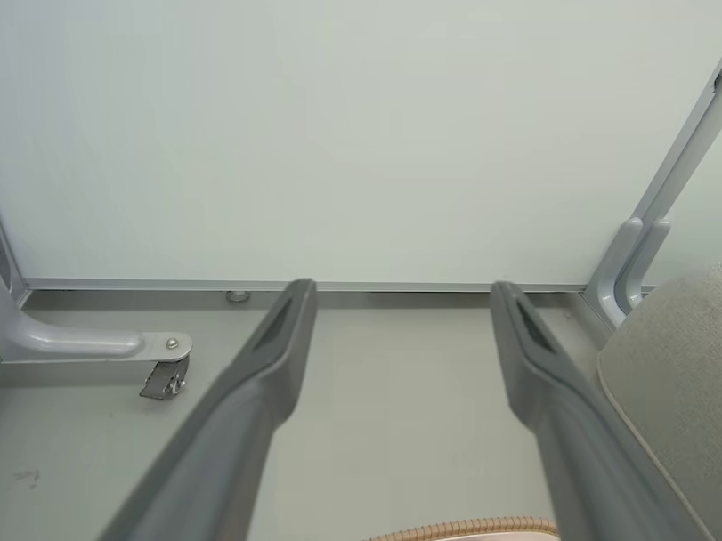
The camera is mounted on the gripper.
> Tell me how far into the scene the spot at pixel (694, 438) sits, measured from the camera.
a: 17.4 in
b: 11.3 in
a
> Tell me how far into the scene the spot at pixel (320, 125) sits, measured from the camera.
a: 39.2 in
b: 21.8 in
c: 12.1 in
b
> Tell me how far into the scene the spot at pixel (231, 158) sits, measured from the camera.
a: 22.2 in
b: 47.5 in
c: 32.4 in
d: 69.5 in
a
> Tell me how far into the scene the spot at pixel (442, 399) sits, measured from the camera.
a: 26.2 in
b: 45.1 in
a
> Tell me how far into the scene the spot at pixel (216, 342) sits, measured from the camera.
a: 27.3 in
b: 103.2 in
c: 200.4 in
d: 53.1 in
a
